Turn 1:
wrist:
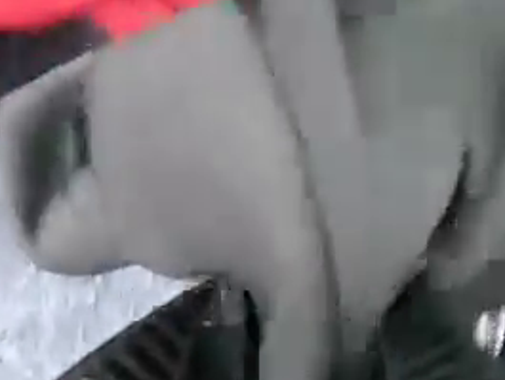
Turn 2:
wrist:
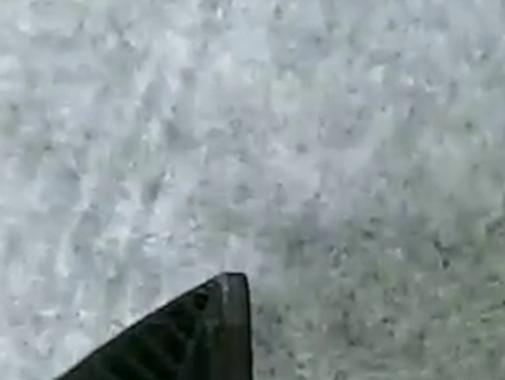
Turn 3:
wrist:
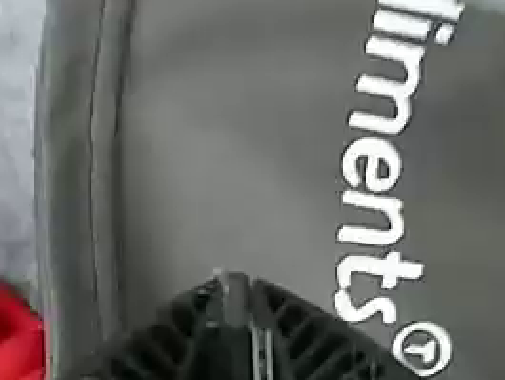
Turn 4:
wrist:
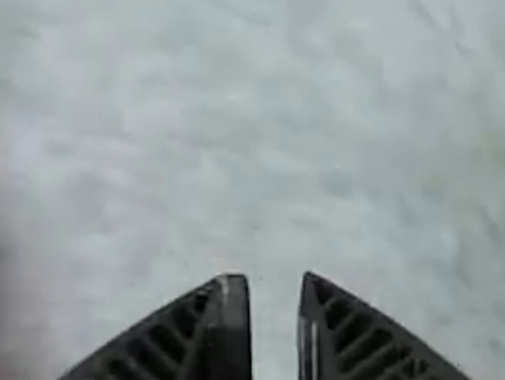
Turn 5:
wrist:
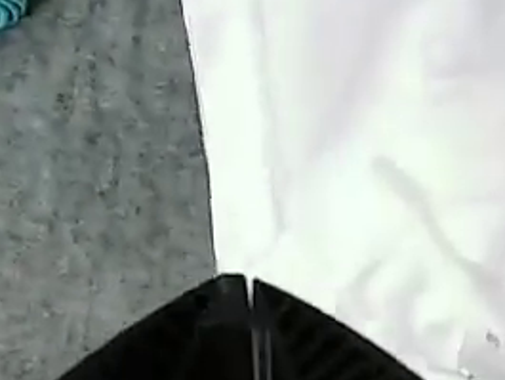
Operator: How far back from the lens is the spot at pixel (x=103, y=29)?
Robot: Approx. 9.7 in.
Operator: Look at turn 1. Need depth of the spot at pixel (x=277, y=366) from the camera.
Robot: Approx. 4.9 in.
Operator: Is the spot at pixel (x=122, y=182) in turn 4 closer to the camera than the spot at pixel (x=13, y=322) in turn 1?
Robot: No.
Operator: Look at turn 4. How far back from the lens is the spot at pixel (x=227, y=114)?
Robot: Approx. 12.8 in.
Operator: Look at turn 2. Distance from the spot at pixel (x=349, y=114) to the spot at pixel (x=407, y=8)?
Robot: Approx. 0.7 in.
